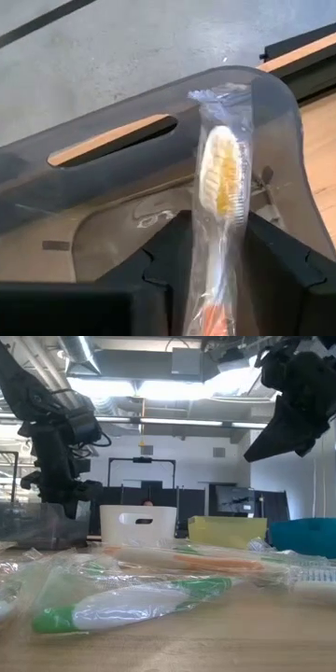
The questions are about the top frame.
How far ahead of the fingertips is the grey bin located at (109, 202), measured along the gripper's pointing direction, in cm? 6.8
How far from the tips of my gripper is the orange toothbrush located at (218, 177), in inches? 0.7
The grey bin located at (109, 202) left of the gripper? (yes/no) yes
